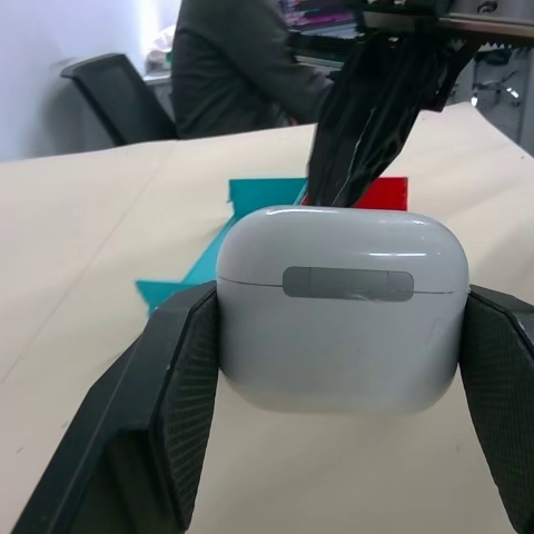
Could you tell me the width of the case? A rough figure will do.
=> About 5 cm across.
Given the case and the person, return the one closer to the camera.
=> The case is closer to the camera.
